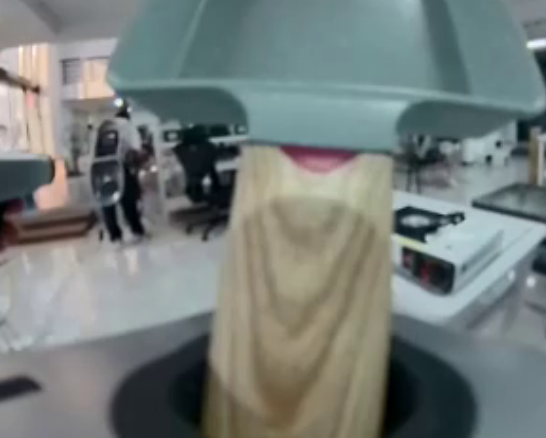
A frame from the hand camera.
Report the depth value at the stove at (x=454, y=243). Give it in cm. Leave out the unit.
57.8
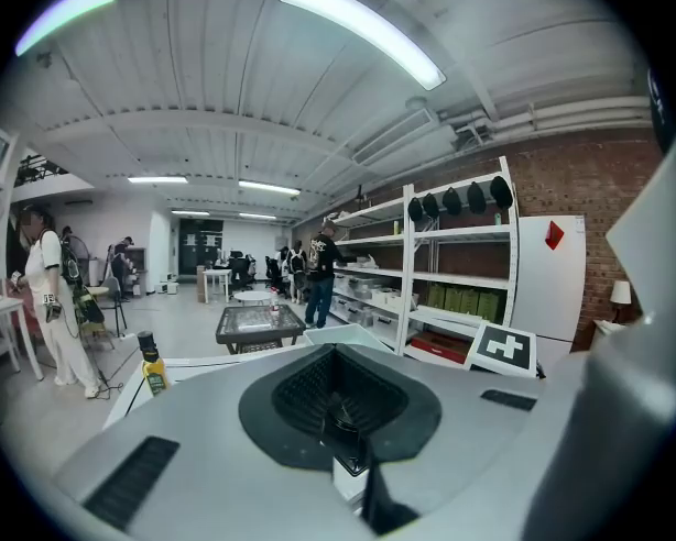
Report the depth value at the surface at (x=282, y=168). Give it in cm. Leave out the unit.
289.2
